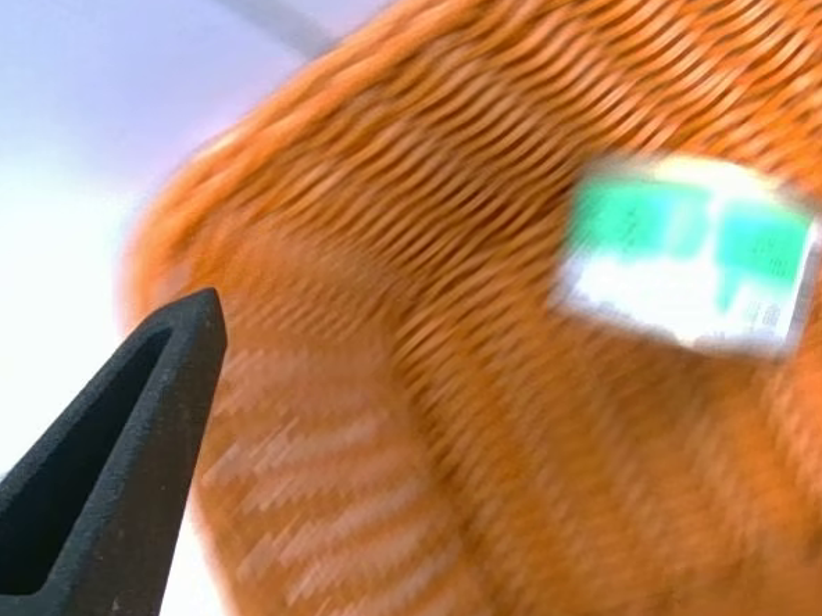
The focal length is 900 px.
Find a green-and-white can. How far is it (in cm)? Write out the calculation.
Location: (696, 240)
Endpoints: (571, 218), (812, 282)
Size in the image = sqrt((812 - 571)^2 + (282 - 218)^2) = 249 px
Real size: about 5.5 cm
Distance = focal length * real size / size in the image = 900 * 5.5 / 249 = 19.9 cm
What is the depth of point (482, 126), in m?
0.238
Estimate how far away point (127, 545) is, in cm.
8.8
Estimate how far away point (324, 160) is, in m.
0.236
